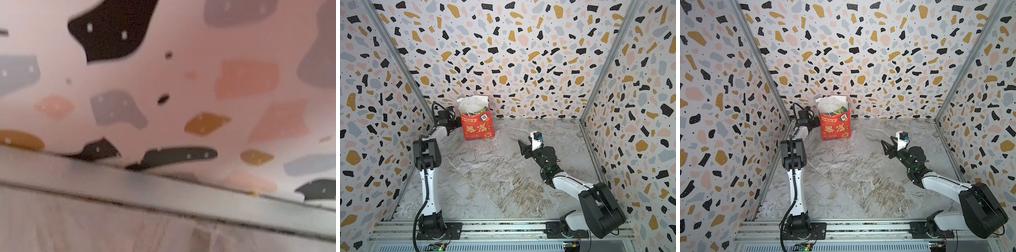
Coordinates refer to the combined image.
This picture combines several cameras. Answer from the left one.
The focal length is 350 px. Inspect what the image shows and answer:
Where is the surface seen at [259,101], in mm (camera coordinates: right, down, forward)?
(42, -11, 215)

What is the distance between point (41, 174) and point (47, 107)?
3.8cm

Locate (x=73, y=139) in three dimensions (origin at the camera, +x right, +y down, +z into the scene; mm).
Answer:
(-54, 7, 200)

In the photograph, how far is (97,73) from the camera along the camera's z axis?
16.2 cm

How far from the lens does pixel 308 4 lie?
0.164 meters

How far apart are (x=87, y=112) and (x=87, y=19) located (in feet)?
0.193

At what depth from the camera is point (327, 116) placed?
0.797 feet

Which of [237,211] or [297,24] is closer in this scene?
[297,24]

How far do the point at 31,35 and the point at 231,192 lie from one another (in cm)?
19.7

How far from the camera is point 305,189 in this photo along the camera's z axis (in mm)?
330

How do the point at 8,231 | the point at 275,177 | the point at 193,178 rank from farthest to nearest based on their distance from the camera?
1. the point at 275,177
2. the point at 193,178
3. the point at 8,231

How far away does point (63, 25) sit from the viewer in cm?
13.5

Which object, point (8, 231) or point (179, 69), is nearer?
point (8, 231)

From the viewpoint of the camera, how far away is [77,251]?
0.552ft

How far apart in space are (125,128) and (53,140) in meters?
0.042

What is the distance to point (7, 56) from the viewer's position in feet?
0.451

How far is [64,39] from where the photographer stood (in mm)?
140
